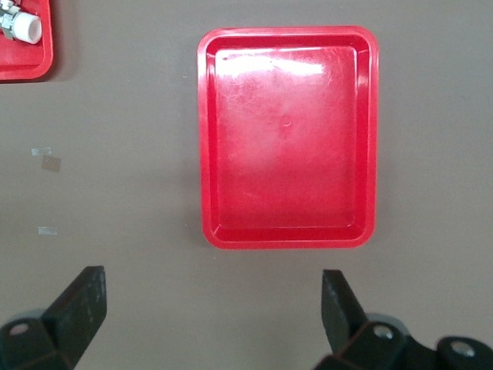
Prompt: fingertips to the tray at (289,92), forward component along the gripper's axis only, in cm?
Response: 41.6 cm

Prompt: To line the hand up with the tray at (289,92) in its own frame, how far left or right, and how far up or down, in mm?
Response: right: 88 mm, then up: 88 mm

